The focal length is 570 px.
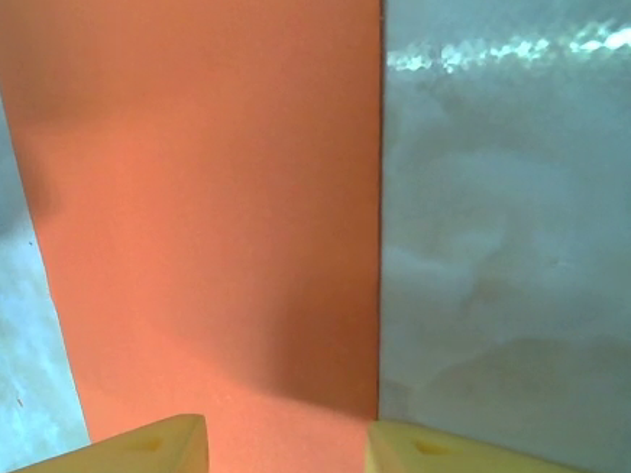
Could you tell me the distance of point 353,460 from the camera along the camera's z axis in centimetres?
9.5

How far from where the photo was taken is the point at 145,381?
0.427 ft

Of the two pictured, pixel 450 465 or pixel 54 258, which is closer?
pixel 450 465

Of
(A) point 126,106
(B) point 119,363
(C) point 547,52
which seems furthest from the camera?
(B) point 119,363

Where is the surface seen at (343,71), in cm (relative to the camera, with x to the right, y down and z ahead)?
(0.4, -2.1, 7.2)

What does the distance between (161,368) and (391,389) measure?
2.36 inches

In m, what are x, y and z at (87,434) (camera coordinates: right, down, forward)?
(-0.066, 0.057, 0.162)

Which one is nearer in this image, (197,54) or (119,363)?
(197,54)

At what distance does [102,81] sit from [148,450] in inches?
2.60

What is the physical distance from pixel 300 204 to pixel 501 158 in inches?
1.21

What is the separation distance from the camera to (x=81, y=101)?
0.110 m

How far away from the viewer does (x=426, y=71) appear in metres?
0.066

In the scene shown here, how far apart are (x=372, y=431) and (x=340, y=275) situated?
0.98 inches

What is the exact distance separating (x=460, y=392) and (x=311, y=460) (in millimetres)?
37

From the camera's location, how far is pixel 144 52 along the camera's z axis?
9.4cm

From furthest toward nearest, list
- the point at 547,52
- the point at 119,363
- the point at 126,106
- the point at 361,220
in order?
the point at 119,363, the point at 126,106, the point at 361,220, the point at 547,52

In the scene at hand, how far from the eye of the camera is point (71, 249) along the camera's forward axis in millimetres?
131

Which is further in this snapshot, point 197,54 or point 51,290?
point 51,290

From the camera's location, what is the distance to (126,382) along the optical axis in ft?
0.448

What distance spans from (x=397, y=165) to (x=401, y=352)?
1.07 inches

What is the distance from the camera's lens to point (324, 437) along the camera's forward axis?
0.098m

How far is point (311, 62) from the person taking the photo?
2.94 inches

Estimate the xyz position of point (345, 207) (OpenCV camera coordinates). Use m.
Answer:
(0.004, -0.004, 0.079)
